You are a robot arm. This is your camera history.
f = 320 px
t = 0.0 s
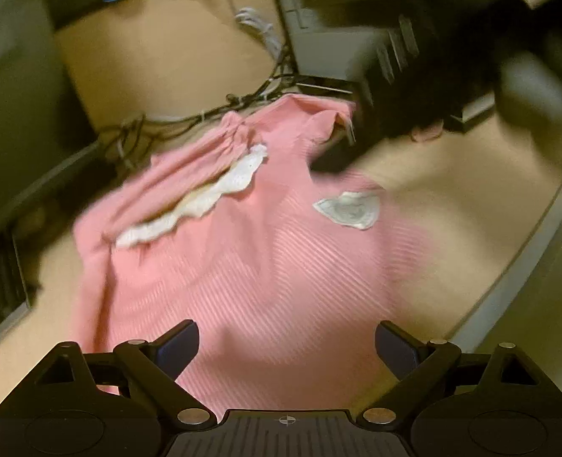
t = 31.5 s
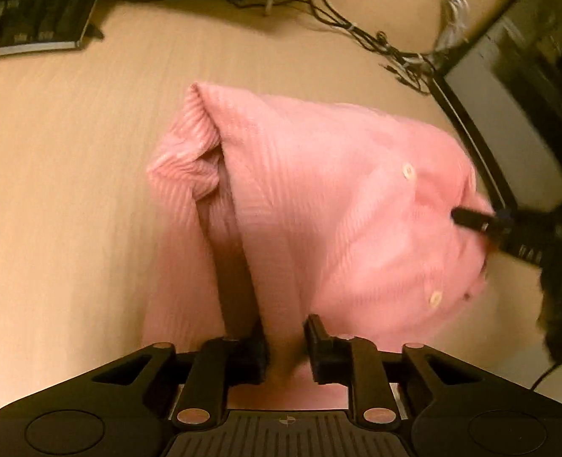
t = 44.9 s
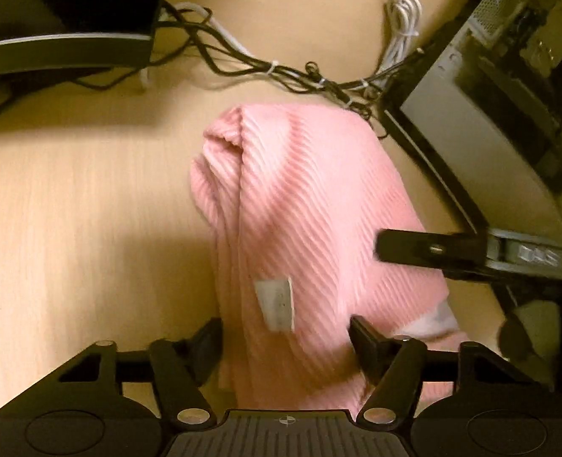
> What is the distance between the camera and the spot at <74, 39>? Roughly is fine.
About 0.11 m from the camera.
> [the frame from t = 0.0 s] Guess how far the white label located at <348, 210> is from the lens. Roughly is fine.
The camera is 0.27 m from the white label located at <348, 210>.
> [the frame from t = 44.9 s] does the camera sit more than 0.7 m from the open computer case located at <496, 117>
no
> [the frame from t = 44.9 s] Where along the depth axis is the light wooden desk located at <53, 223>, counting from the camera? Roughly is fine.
Close to 0.16 m.
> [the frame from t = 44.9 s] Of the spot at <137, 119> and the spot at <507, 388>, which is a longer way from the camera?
The farther one is the spot at <137, 119>.
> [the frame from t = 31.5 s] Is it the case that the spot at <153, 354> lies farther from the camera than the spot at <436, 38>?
no
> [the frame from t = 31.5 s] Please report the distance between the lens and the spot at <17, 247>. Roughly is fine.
That's 0.13 m.
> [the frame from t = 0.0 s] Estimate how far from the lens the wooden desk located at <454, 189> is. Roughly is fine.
Its depth is about 0.28 m.
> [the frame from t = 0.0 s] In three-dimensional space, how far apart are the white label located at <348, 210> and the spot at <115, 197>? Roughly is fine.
Straight line: 0.29 m.
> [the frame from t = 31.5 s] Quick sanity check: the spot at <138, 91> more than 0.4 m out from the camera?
no
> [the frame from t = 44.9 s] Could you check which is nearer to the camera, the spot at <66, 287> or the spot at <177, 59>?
The closer one is the spot at <66, 287>.
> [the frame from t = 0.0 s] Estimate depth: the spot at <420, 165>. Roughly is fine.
Maybe 0.32 m.
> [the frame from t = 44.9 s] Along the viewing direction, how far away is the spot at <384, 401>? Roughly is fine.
Approximately 0.06 m.
